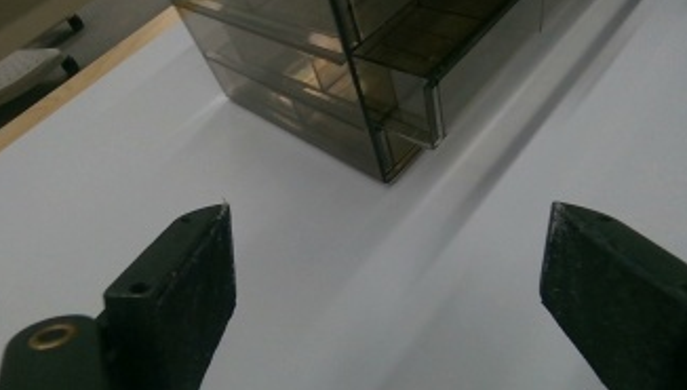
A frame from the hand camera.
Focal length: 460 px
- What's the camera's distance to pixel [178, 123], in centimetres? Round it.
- Somewhere near 29 cm.
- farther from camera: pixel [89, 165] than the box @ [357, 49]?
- yes
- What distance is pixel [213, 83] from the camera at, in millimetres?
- Roughly 308 mm from the viewpoint.
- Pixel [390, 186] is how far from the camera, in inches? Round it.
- Roughly 9 in.
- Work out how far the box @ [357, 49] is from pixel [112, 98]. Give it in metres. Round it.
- It comes to 0.24 m.
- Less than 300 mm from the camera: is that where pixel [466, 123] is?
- yes
